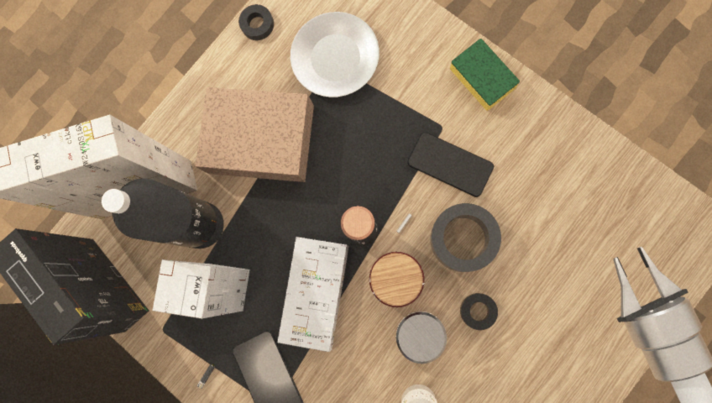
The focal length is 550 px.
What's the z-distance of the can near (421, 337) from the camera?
91.5 cm

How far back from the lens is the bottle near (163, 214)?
76.7 cm

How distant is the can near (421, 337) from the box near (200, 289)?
37.1 cm

